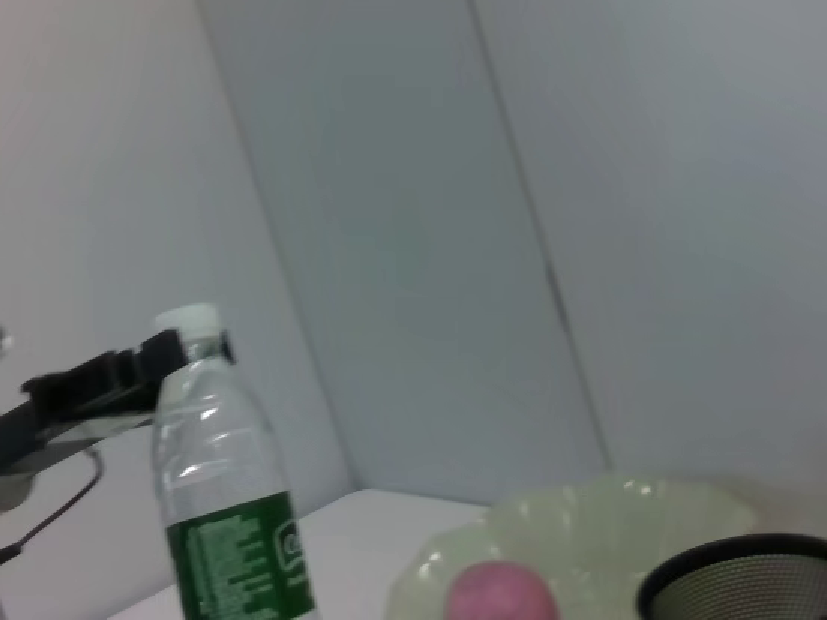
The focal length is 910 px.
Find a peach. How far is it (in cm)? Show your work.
Pixel: (500, 596)
Opposite edges: (449, 590), (550, 590)
Span in the image = 550 - 449 = 101 px
Real span ~ 5.9 cm
Depth = focal length * real span / span in the image = 910 * 5.9 / 101 = 53.2 cm
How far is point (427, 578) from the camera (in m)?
0.606
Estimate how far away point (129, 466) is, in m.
0.908
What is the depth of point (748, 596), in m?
0.373
